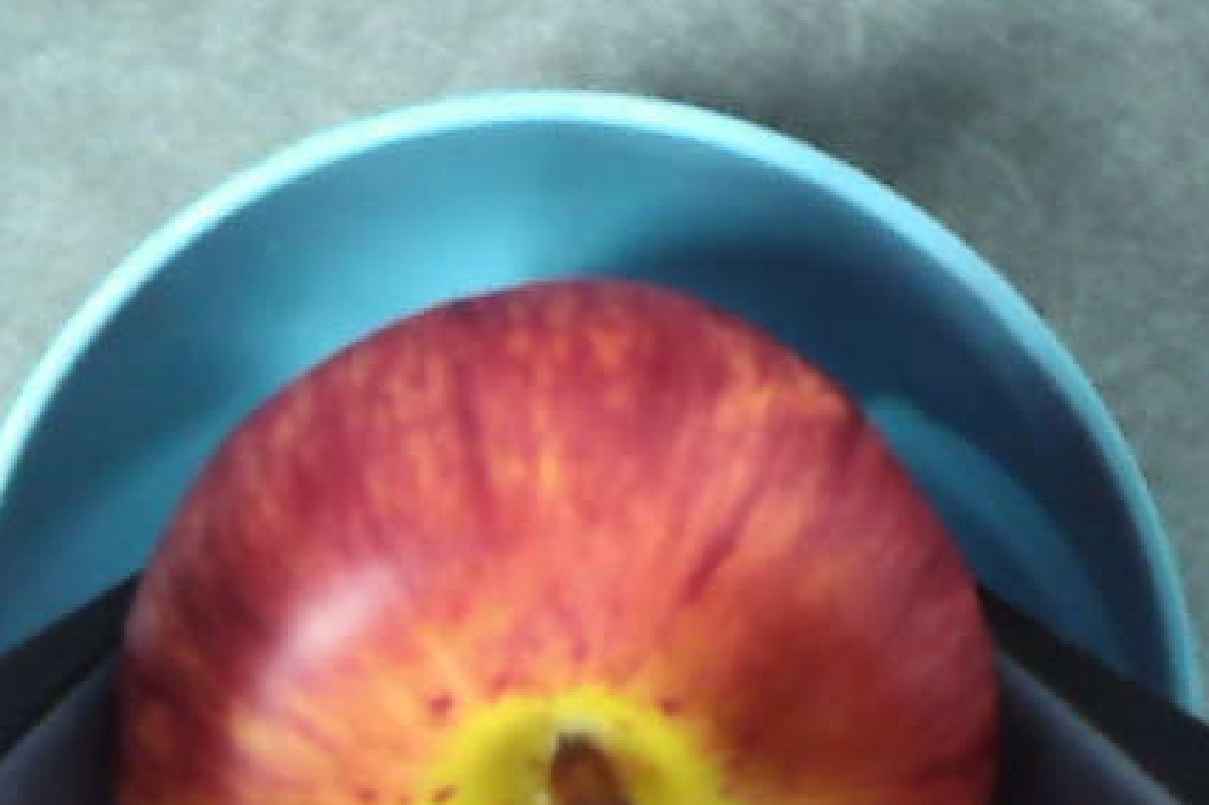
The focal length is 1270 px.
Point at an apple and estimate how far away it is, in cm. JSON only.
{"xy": [557, 608], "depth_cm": 8.5}
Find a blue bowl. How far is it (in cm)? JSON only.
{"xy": [402, 213], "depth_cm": 14.8}
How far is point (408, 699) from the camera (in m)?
0.08
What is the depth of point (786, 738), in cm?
8.6
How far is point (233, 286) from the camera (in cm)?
14.5
